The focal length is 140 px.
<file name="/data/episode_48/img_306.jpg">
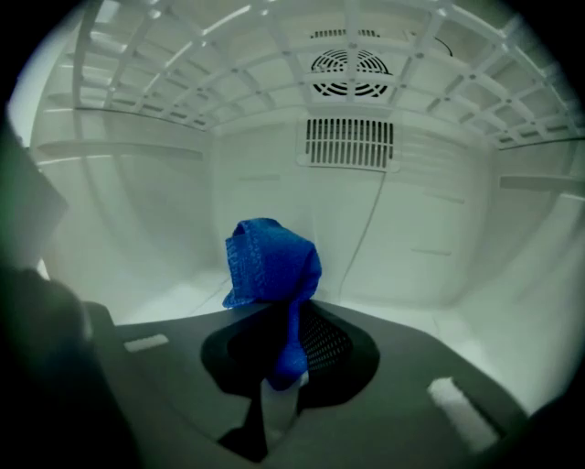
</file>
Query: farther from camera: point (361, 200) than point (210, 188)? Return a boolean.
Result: false
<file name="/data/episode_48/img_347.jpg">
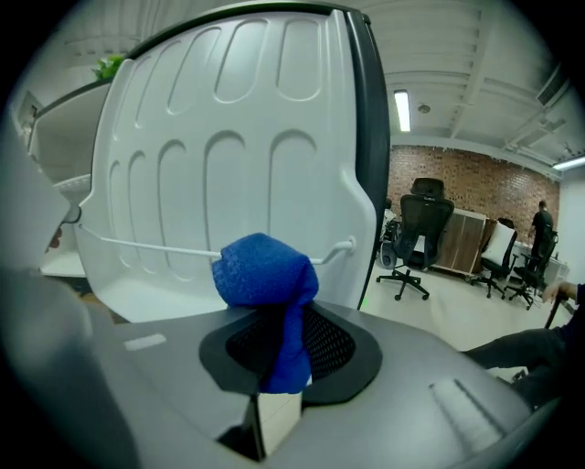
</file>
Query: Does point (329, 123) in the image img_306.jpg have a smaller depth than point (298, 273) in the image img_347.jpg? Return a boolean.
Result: false
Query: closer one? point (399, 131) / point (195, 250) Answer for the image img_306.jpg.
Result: point (399, 131)
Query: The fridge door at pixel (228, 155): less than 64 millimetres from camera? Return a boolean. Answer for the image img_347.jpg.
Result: false
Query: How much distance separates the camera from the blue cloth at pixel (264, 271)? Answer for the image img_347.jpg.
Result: 71 millimetres
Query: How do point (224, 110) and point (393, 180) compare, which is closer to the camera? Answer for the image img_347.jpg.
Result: point (224, 110)
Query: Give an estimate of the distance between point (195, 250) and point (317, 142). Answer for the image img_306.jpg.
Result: 199 millimetres
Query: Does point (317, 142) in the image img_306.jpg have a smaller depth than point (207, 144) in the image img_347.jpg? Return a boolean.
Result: false
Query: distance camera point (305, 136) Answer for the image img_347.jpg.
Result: 97 millimetres
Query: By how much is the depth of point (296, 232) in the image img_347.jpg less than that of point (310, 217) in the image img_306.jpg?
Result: 33 millimetres
